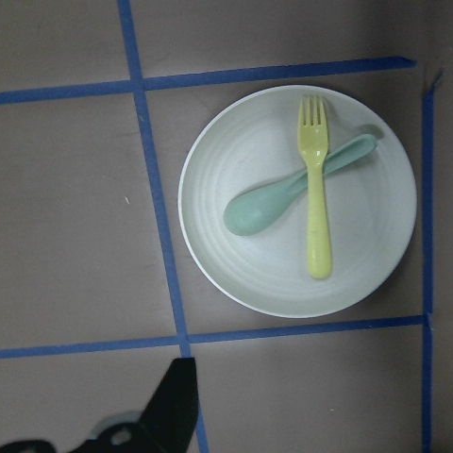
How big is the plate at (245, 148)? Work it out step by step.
True span ≈ 18.9 cm
Opposite edges: (178, 201), (415, 201)
Span in the image = 415 - 178 = 237 px
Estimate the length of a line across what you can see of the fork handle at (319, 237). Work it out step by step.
True span ≈ 8.9 cm
Opposite edges: (319, 165), (319, 277)
Span in the image = 277 - 165 = 112 px
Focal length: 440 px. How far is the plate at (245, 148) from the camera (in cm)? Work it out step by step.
Depth = focal length × true span / span in the image = 440 × 18.9 / 237 = 35.1 cm
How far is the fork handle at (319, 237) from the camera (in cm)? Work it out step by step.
Depth = focal length × true span / span in the image = 440 × 8.9 / 112 = 35.0 cm
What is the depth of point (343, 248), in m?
0.360
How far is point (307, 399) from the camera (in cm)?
39.8
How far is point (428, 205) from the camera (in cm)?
36.0
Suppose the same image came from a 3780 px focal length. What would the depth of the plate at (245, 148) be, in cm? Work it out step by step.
Depth = focal length × true span / span in the image = 3780 × 18.9 / 237 = 301.4 cm
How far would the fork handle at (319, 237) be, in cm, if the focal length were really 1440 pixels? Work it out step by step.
Depth = focal length × true span / span in the image = 1440 × 8.9 / 112 = 114.4 cm
